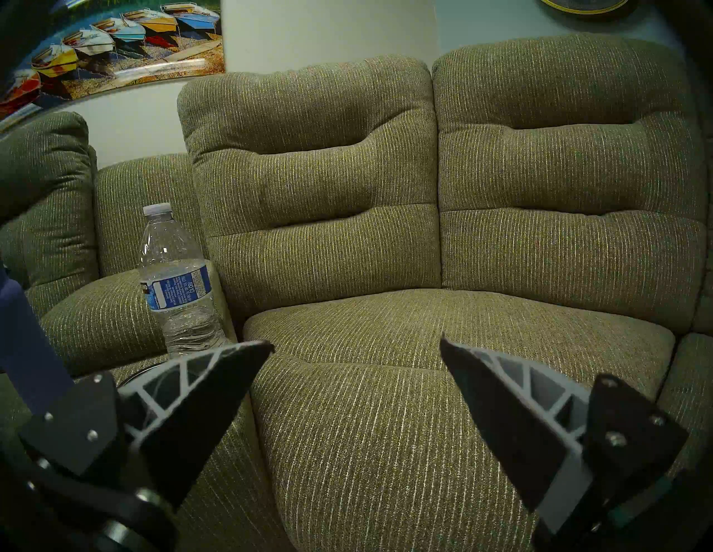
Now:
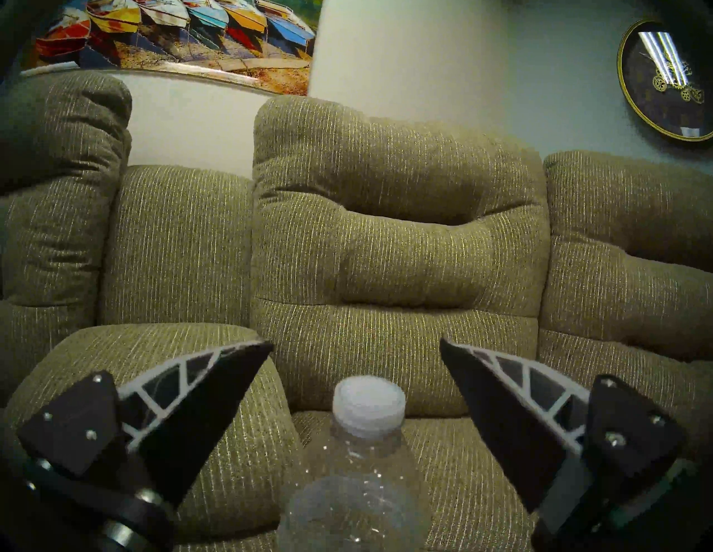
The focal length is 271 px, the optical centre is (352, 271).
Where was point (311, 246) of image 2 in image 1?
[232, 188]
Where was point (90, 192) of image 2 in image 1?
[74, 195]
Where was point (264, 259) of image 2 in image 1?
[204, 207]
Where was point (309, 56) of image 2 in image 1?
[219, 35]
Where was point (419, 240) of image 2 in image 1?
[316, 163]
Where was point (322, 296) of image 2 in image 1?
[252, 224]
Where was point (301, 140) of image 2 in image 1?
[209, 111]
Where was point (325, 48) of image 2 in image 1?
[230, 24]
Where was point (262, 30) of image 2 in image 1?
[174, 29]
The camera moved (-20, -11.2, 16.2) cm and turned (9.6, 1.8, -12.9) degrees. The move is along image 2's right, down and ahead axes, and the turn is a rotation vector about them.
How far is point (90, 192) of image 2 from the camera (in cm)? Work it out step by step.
In image 1: (74, 195)
Lens distortion: too large to triangulate
Depth by eye ≈ 40.1 cm
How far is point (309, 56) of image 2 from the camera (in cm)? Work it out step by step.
In image 1: (219, 35)
Lens distortion: too large to triangulate
Depth by eye ≈ 86.4 cm
